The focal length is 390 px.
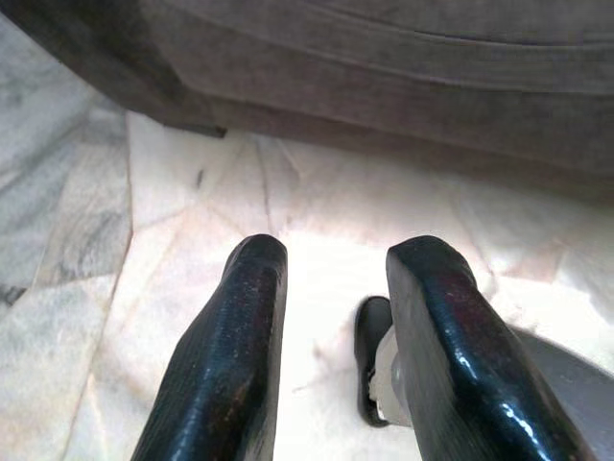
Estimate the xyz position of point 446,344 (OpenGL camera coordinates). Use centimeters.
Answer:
(2.2, -1.9, -6.2)

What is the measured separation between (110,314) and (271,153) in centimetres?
38.9

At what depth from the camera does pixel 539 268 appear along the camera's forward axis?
0.66 metres

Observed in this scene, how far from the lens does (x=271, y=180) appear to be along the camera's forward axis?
27.52 inches

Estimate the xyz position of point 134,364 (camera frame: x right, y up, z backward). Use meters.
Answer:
(-0.281, -0.220, -0.626)

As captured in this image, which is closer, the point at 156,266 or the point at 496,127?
the point at 496,127

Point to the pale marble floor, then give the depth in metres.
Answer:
(115,240), 0.674 metres

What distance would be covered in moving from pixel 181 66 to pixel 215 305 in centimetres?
38.5

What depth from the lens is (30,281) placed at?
0.66m

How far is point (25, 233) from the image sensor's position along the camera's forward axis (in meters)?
0.68

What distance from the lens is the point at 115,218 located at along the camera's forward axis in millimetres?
683

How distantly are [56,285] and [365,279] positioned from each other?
1.717 ft

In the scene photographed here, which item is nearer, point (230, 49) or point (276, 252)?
point (276, 252)

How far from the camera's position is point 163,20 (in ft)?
1.11

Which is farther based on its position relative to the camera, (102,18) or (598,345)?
(598,345)

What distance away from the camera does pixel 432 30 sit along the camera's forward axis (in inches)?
11.89

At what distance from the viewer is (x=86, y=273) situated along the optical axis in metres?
0.66

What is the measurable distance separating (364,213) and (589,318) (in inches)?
16.05
